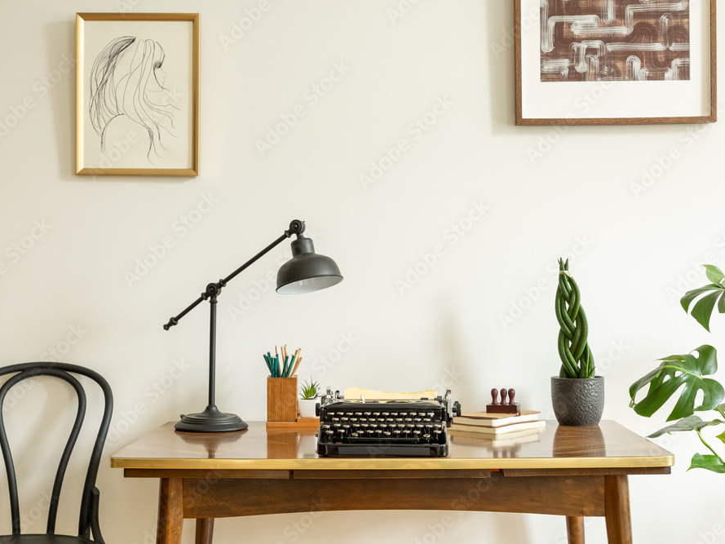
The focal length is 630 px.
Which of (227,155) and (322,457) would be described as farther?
(227,155)

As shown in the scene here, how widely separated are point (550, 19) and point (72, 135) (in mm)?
1601

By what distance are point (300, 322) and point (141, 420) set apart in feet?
1.98

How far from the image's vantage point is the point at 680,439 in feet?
6.71

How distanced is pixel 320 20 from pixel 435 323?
41.8 inches

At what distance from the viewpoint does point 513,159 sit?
2077 mm

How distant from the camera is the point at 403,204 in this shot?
207 cm

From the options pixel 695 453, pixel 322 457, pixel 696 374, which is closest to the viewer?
pixel 322 457

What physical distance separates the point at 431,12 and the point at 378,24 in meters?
0.18

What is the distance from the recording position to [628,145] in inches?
81.8

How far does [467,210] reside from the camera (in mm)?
2074

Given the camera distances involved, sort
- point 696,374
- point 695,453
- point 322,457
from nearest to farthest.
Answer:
point 322,457 → point 696,374 → point 695,453

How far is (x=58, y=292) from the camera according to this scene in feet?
6.70

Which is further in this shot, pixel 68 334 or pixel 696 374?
pixel 68 334

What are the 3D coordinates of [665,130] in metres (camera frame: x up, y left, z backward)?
(0.46, -0.99, -2.08)

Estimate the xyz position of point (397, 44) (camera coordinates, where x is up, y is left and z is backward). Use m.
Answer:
(0.75, -0.11, -2.08)

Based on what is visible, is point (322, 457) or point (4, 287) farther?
point (4, 287)

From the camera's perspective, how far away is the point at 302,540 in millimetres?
2034

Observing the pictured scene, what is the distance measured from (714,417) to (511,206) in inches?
36.4

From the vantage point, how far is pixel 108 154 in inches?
80.4

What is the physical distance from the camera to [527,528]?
6.67 ft

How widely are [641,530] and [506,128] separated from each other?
1.36 metres

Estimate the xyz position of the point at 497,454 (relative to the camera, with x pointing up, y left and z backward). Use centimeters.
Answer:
(-42, -31, -144)
